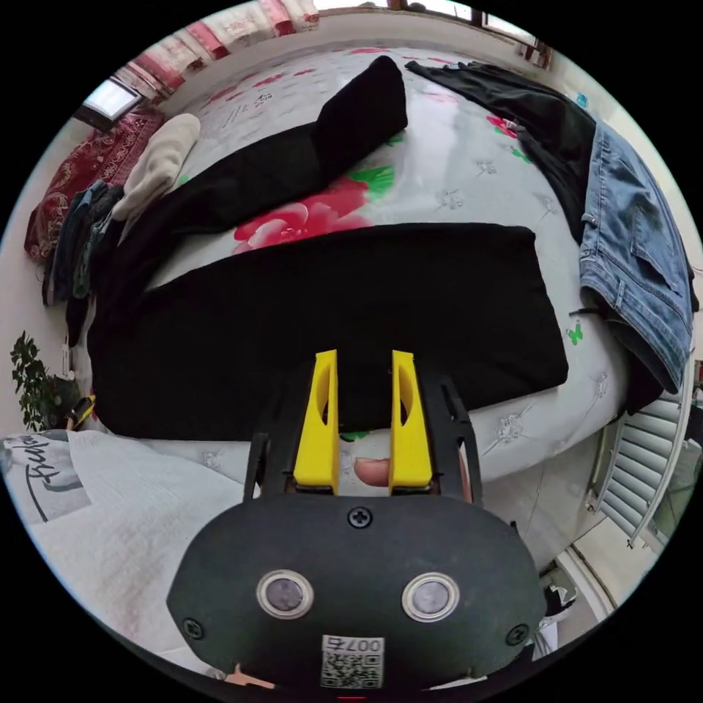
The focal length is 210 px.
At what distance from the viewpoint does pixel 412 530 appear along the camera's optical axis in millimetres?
40

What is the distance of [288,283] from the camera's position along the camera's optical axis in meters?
0.22

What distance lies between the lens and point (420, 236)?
192 mm

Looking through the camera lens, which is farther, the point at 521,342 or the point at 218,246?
the point at 218,246

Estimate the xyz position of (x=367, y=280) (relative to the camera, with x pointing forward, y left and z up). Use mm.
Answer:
(203, -19, 80)

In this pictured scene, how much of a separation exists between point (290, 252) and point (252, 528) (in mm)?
251

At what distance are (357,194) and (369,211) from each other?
3.5cm

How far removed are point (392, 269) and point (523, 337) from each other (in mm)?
160

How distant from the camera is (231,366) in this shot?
0.774ft

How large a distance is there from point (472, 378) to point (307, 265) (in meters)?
0.21

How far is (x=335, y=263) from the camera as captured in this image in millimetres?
209

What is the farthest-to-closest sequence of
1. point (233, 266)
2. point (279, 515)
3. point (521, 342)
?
point (233, 266)
point (521, 342)
point (279, 515)

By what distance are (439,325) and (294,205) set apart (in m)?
0.24

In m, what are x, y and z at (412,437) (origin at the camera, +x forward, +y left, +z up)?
(0.070, -0.023, -0.029)

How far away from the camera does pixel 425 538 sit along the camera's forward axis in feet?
0.12

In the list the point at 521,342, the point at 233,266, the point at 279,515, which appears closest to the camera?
the point at 279,515

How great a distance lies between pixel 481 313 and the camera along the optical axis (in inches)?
7.29

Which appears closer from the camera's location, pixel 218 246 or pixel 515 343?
pixel 515 343

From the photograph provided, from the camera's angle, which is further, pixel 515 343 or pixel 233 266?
pixel 233 266

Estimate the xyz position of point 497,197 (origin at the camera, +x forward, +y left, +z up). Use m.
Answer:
(0.186, -0.202, 0.220)

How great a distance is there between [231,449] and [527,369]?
377 millimetres

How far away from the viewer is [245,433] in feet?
0.77

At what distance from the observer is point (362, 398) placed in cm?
20.9
